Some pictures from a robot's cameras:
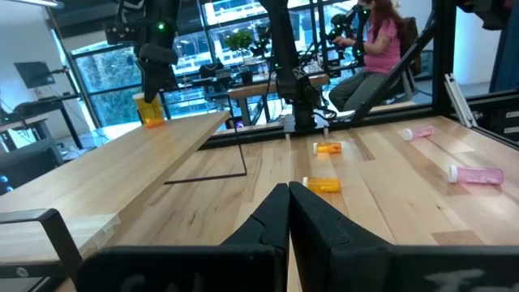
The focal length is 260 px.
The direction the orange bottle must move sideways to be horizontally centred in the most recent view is right.
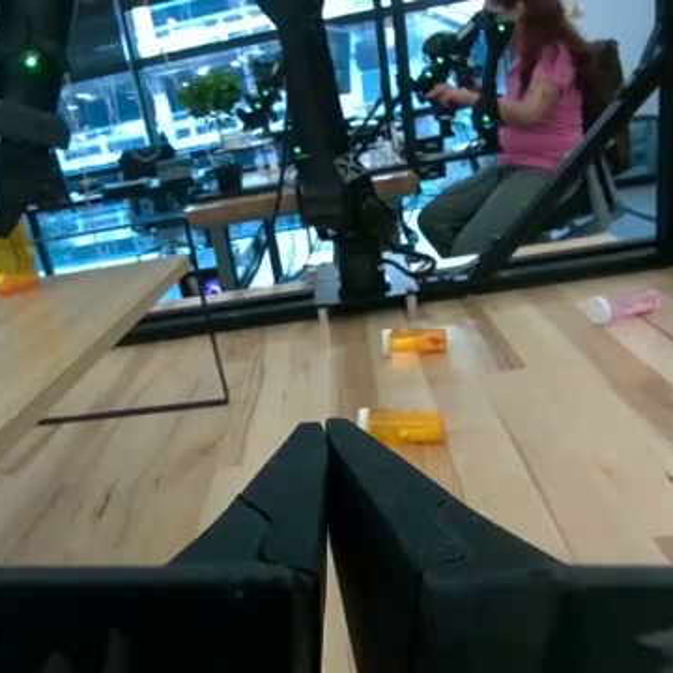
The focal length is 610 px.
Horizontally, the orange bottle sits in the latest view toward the left.
